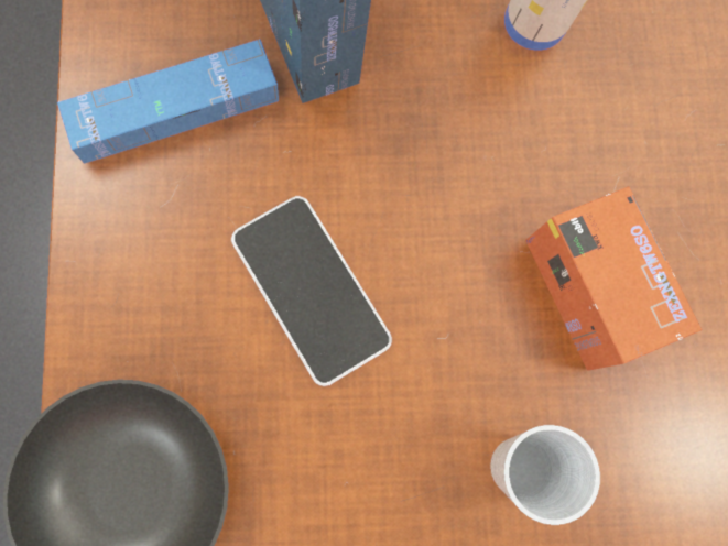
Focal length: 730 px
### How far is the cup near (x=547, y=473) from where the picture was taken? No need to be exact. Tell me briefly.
About 0.61 metres.

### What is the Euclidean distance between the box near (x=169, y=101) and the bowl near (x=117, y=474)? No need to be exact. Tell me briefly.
Roughly 0.31 metres.

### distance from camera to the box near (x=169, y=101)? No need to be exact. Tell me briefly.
About 0.62 metres.

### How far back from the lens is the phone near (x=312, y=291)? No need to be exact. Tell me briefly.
Around 0.62 metres.

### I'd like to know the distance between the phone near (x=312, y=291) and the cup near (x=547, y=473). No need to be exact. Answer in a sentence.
I'd say 0.25 metres.

